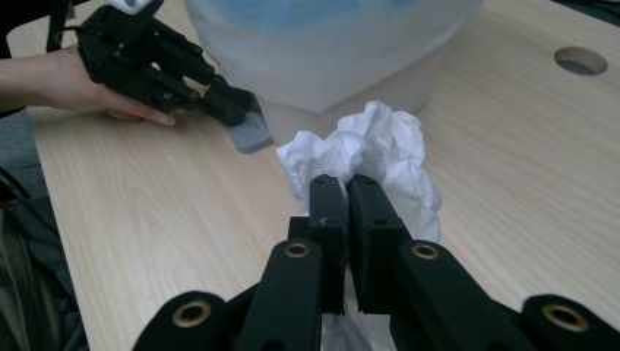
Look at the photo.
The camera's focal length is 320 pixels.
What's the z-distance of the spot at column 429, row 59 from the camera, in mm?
251 mm.
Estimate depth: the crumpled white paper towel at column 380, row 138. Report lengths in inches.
5.1 in.
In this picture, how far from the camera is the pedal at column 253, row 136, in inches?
11.7 in.
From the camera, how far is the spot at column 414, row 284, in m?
0.063 m.
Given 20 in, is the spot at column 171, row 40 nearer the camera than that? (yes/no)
Yes.
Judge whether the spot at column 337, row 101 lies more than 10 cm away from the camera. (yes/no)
Yes.
